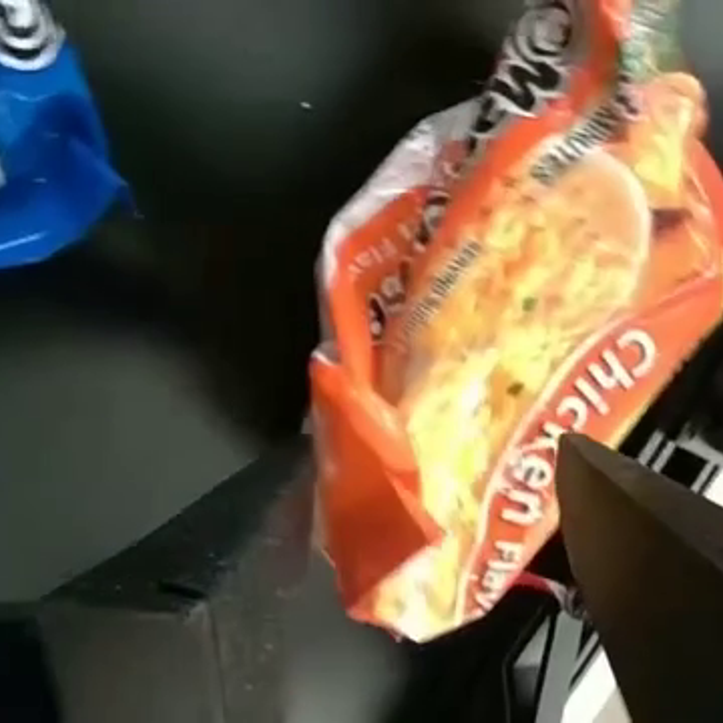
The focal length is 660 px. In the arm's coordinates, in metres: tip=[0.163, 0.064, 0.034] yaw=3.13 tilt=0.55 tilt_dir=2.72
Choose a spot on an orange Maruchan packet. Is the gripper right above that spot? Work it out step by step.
Orange Maruchan packet: pixel (539, 260)
Going straight down, the gripper lands at: (429, 442)
Error right in the image ~ 0.025 m
Error up in the image ~ 0.027 m
Image right, in the arm's axes = (cos(yaw), sin(yaw)) = (cos(3.13), sin(3.13)) = (-1.000, 0.012)
Image up, in the arm's axes = (-sin(yaw), cos(yaw)) = (-0.012, -1.000)
Move = error right * image right + error up * image up = 0.025 * (-1.000, 0.012) + 0.027 * (-0.012, -1.000) = (-0.025, -0.027) m
Target = tip + move = (0.163, 0.064) + (-0.025, -0.027) = (0.138, 0.037) m
Length of the move = sqrt((-0.025)**2 + (-0.027)**2) = 0.037 m
Lined up (within 0.02 m)? 0.037 >= 0.02, so no
